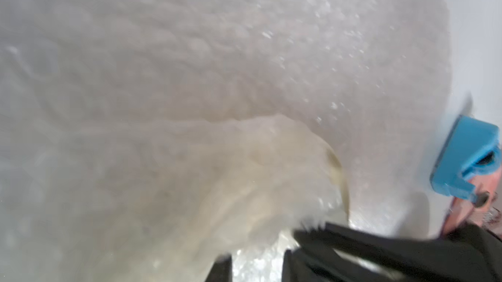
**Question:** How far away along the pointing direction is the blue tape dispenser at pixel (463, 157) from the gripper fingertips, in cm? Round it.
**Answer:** Something like 20 cm.

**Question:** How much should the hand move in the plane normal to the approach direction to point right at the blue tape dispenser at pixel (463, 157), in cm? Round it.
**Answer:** To center the blue tape dispenser at pixel (463, 157) on the tool axis, the gripper moves 26 cm to the right and 9 cm down.

